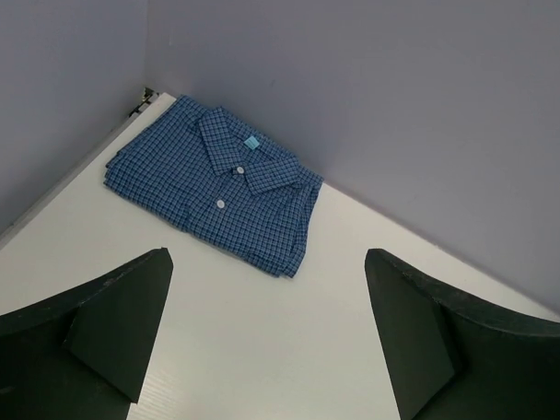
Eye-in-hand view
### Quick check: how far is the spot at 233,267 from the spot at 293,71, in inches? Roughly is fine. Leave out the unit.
12

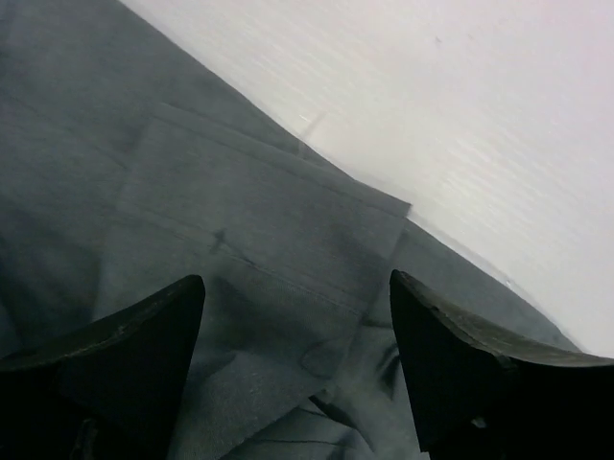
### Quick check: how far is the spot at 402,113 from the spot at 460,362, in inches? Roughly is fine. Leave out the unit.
4

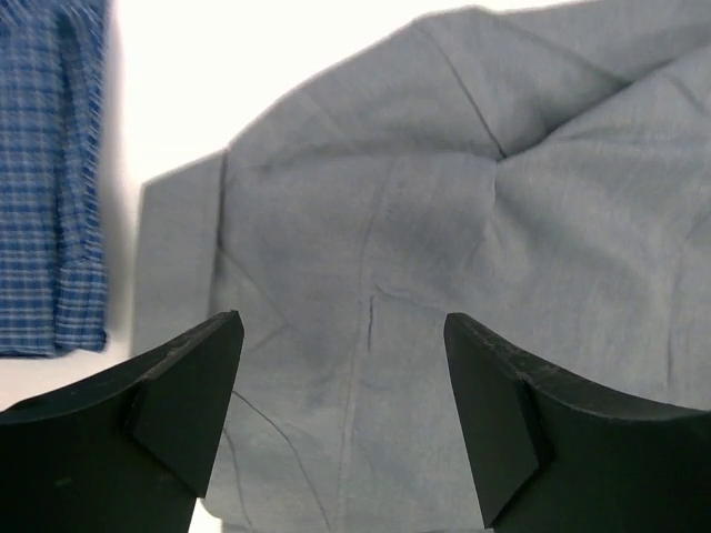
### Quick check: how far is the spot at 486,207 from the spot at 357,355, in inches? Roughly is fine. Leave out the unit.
5

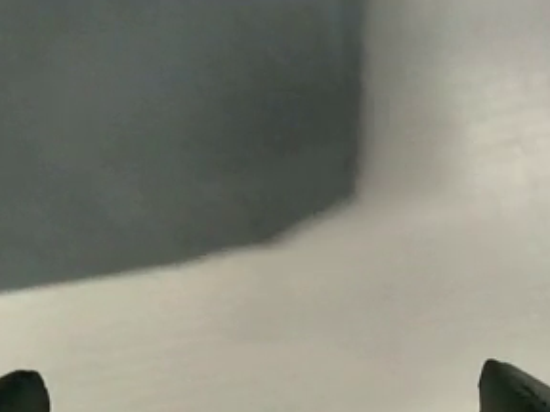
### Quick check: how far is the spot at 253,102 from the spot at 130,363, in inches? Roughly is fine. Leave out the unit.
4

